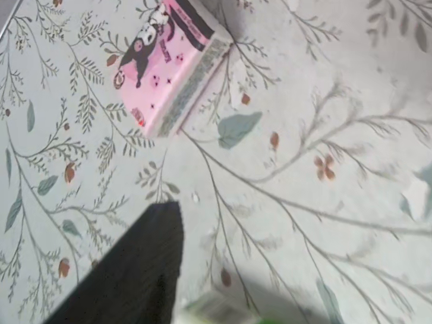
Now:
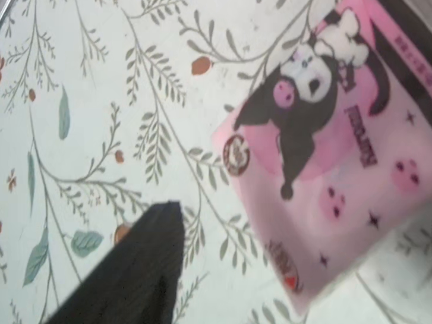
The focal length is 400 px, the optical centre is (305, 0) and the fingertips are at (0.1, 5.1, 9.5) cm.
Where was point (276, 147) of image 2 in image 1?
[134, 68]
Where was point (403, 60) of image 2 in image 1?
[179, 16]
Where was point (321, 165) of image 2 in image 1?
[150, 68]
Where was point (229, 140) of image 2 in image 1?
[116, 77]
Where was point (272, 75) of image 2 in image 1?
[135, 40]
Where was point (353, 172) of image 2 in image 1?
[161, 65]
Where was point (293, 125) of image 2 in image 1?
[141, 56]
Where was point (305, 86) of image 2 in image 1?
[146, 39]
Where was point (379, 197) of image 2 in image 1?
[170, 71]
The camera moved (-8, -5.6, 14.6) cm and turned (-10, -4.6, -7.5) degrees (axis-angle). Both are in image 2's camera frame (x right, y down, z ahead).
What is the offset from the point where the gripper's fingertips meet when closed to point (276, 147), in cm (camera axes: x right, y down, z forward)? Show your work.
In image 1: (134, 68)
Lens distortion: small
Without the rotation = (134, 68) rotated by (10, 4.6, 7.5) degrees = (170, -23)
Shift in y = -23 - 147 = -170 px
Pixels from centre = -23 - 0 = -23 px
Depth = (focal length * move down - pixels from centre * move ahead) / shift = (400 * (-5.6) - (-23) * 14.6) / (-170) = (-2240 - (-335.8)) / (-170) = -1904.2 / (-170) = 11.2 cm
Right of the camera ≈ -0.8 cm
Down from the camera ≈ 3.8 cm
Offset = (right, down, depth) - fingertips = (-0.8, 3.8, 11.2) - (0.1, 5.1, 9.5) = (-0.9, -1.3, 1.7) cm
Would the fingertips close on that exact spot? no
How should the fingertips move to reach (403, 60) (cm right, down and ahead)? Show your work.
In image 1: (179, 16)
Lens distortion: small
Without the rotation = (179, 16) rotated by (10, 4.6, 7.5) degrees = (216, -68)
Shift in x = 216 - 403 = -187 px
Pixels from centre = 216 - 305 = -89 px
Depth = (focal length * move right - pixels from centre * move ahead) / shift = (400 * (-8) - (-89) * 14.6) / (-187) = (-3200 - (-1299.4)) / (-187) = -1900.6 / (-187) = 10.2 cm
Right of the camera = (x - centre x) * depth / focal length = (403 - 305) * 10.2 / 400 = 2.5 cm
Down from the camera = (y - centre y) * depth / focal length = (60 - 0) * 10.2 / 400 = 1.5 cm
Offset = (right, down, depth) - fingertips = (2.5, 1.5, 10.2) - (0.1, 5.1, 9.5) = (2.4, -3.6, 0.7) cm
Would the fingertips close on that exact spot? no
